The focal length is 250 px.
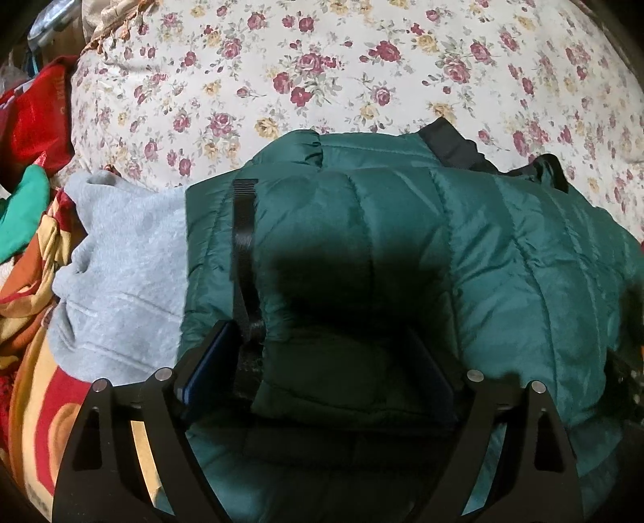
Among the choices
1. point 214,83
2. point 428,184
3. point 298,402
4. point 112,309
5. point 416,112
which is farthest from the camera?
point 214,83

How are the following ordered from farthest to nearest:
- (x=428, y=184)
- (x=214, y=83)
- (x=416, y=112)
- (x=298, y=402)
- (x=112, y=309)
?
(x=214, y=83) > (x=416, y=112) > (x=112, y=309) > (x=428, y=184) > (x=298, y=402)

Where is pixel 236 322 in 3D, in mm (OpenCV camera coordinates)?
(-37, 27, 106)

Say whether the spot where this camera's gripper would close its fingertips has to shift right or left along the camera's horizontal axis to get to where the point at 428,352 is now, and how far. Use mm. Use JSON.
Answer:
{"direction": "right", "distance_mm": 41}

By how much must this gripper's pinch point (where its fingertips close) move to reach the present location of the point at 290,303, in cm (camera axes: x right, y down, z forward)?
(-1.1, -1.9, -3.3)

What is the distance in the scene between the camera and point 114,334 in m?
0.120

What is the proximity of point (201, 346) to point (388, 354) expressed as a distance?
0.077m

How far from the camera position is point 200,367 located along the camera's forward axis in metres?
0.074

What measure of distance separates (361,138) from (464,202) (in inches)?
3.73

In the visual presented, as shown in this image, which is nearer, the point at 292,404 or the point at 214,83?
the point at 292,404

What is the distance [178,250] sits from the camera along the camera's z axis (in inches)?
7.09

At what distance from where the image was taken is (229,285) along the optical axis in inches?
4.59

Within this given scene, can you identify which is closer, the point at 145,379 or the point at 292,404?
the point at 292,404

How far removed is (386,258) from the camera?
9.5 centimetres

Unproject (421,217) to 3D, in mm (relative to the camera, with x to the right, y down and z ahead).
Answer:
(44, -20, 100)

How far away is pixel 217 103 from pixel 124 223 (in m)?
0.165

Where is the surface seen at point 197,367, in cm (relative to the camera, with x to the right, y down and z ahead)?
(-4.3, 3.6, 7.4)

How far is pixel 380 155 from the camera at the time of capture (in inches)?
6.21

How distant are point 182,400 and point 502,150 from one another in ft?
1.000

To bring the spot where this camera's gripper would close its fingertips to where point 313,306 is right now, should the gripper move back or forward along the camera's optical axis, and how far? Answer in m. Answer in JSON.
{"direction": "back", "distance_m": 0.034}

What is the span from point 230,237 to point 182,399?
8.6 centimetres

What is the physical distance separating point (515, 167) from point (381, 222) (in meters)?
0.216

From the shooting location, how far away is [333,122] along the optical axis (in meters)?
0.207

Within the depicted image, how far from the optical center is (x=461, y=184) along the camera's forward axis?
0.350 feet

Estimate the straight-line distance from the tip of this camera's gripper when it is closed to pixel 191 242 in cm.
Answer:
9.3

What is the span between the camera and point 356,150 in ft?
0.525

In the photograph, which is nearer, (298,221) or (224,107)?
(298,221)
